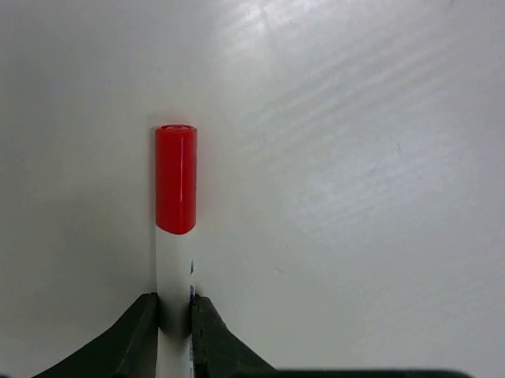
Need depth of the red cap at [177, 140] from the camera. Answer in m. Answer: Maybe 0.116 m.
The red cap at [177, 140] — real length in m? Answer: Roughly 0.032 m at its longest.
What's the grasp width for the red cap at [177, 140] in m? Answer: Approximately 0.011 m.
